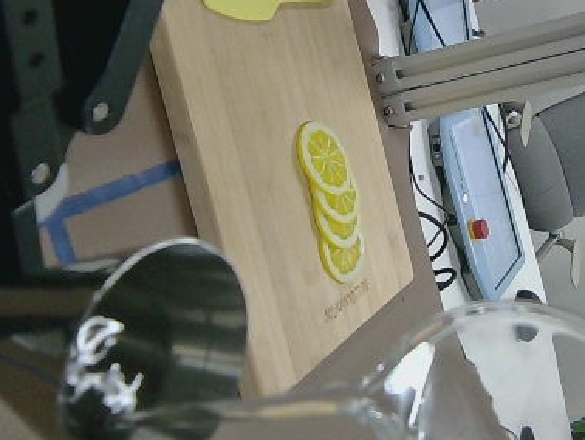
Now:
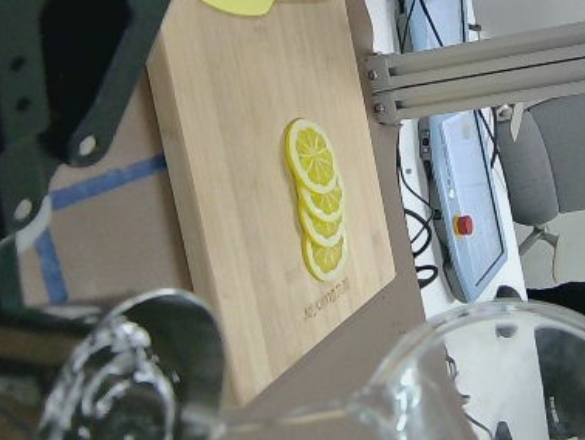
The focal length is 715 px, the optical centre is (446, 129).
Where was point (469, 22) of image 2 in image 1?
[473, 28]
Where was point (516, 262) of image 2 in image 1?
[533, 266]
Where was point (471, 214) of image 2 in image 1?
[486, 218]
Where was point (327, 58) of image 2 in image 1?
[334, 61]
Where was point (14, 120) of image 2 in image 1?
[28, 76]
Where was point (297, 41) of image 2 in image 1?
[304, 45]
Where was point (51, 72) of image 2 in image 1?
[65, 39]
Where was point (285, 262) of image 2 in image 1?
[303, 264]
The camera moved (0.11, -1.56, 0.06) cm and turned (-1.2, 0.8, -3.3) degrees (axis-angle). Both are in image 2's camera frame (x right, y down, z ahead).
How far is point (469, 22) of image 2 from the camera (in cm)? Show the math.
Same point in image 1: (473, 28)
Lens distortion: small
Corrected for the turn = (473, 28) rotated by (1.2, -0.8, 3.3) degrees = (469, 14)
Disparity in y = 14 − 22 = -8 px, too small to triangulate
Estimated depth ≈ 127.7 cm
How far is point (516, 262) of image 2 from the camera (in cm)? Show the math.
Same point in image 1: (533, 266)
Lens distortion: small
Corrected for the turn = (533, 266) rotated by (1.2, -0.8, 3.3) degrees = (515, 255)
Disparity in y = 255 − 262 = -7 px, too small to triangulate
Estimated depth ≈ 142.6 cm
